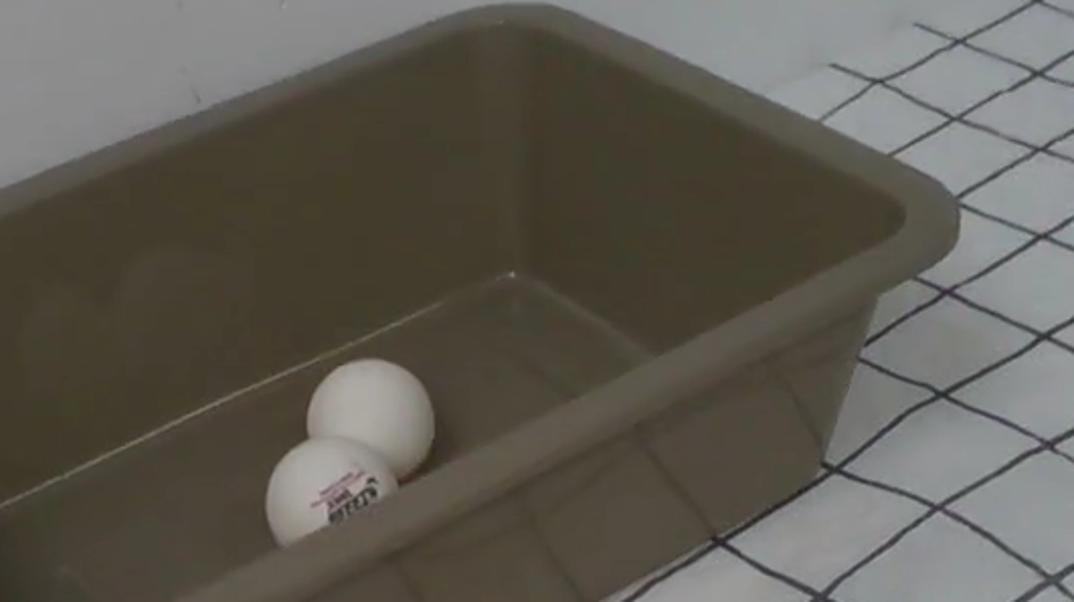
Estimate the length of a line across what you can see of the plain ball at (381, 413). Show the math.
True span ~ 4.0 cm
Opposite edges: (320, 384), (431, 438)
Span in pixels = sqrt((431 - 320)**2 + (438 - 384)**2) = 123 px
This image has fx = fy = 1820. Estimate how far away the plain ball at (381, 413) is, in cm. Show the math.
Distance from the camera = focal length * true span / span in pixels = 1820 * 4.0 / 123 = 59.2 cm
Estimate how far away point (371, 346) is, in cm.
66.2
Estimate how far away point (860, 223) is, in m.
0.538
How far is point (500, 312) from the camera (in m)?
0.680
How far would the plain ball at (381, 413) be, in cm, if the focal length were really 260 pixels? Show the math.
Distance from the camera = focal length * true span / span in pixels = 260 * 4.0 / 123 = 8.5 cm
